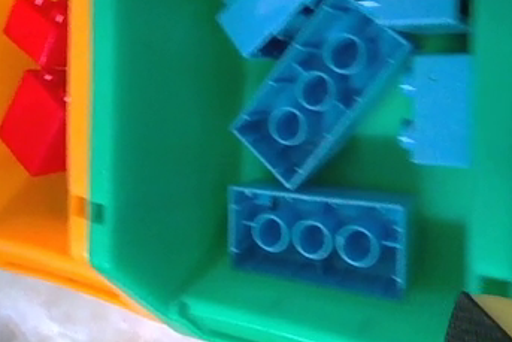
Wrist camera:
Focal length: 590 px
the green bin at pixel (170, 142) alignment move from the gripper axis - Left by 2 centimeters, down by 3 centimeters.
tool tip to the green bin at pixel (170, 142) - 11 centimeters.
